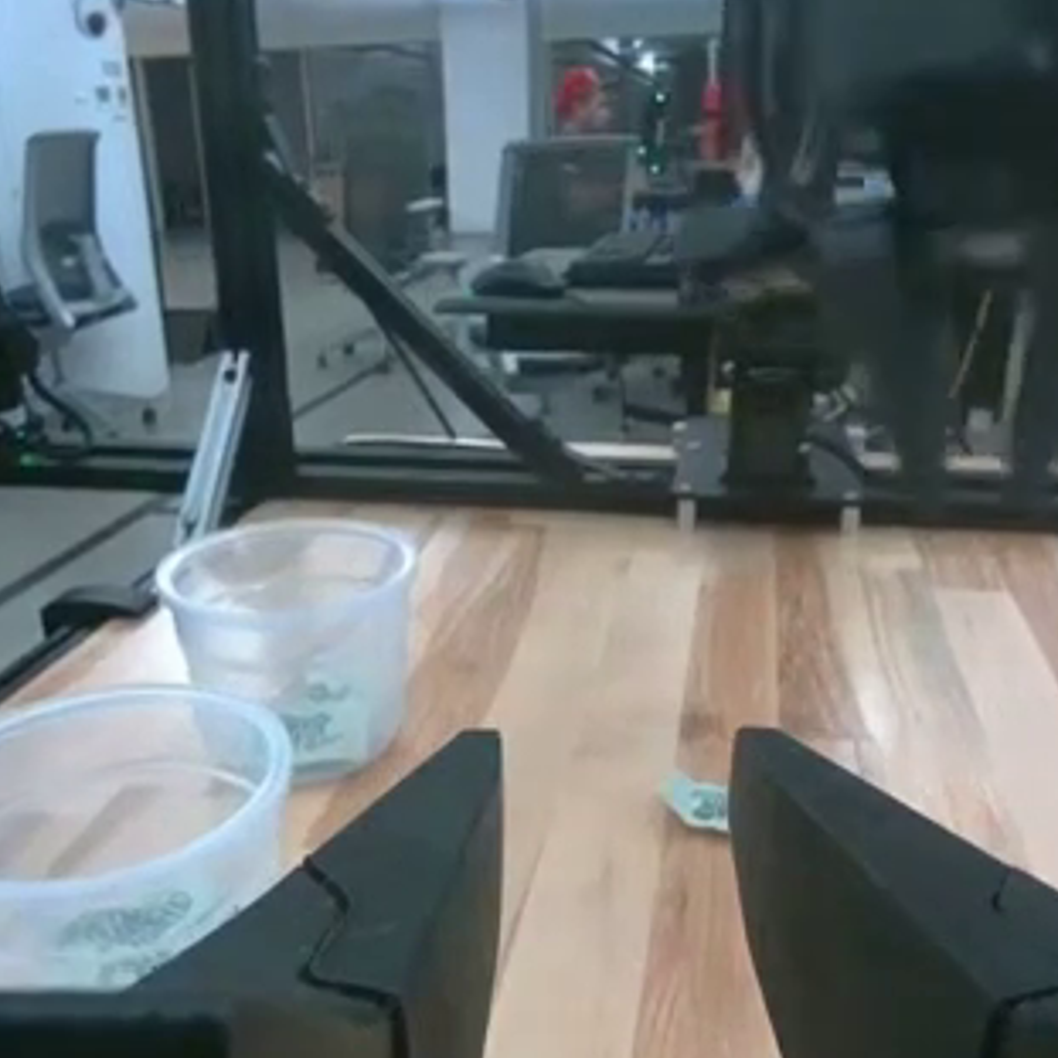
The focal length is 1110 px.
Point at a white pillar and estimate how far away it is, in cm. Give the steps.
Pixel: (491, 25)
Edge pixels: (446, 104), (541, 100)
Span in pixels = √((541 − 446)² + (104 − 100)²) = 95 px
True span ≈ 33.6 cm
Distance from the camera = focal length × true span ÷ span in pixels = 1110 × 33.6 ÷ 95 = 392.6 cm
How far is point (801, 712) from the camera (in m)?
0.504
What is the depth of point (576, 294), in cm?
129.5
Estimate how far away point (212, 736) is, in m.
0.344
